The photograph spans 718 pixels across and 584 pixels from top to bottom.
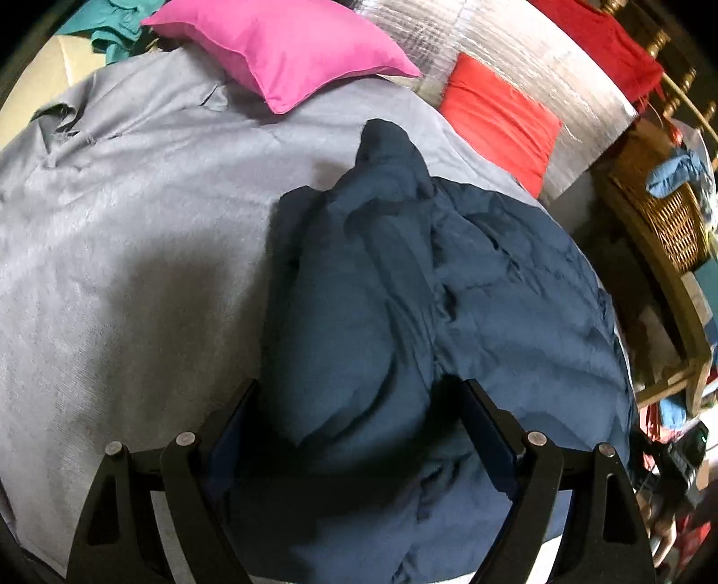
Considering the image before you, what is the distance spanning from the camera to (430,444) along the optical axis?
0.321 ft

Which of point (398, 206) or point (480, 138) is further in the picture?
point (480, 138)

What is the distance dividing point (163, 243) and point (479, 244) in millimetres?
218

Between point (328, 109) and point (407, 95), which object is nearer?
point (328, 109)

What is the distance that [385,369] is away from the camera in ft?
0.320

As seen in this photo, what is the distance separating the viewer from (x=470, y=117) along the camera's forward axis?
56.3 centimetres

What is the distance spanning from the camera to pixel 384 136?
0.172m

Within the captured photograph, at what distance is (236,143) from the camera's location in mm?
220

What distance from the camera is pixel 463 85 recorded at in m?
0.547

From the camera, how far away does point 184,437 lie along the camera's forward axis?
0.065 meters

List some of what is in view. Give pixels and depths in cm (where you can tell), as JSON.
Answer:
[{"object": "navy puffer jacket", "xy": [493, 314], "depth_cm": 14.2}, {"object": "teal garment", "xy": [112, 27]}, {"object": "grey bed cover", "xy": [134, 224], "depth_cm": 14.3}, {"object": "red cushion", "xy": [498, 121], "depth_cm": 56.5}, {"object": "pink pillow", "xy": [287, 49]}, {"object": "silver foil panel", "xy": [515, 59]}]

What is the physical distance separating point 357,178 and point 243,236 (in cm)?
8.8

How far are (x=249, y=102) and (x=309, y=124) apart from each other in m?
0.117

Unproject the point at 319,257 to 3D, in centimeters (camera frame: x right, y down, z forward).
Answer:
(-1.7, -2.1, 11.2)

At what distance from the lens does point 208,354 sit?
12.8 cm

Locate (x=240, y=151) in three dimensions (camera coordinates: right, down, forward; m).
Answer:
(-0.116, -0.152, 0.219)

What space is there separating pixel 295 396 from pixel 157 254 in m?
0.139

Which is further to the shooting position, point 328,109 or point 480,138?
point 480,138
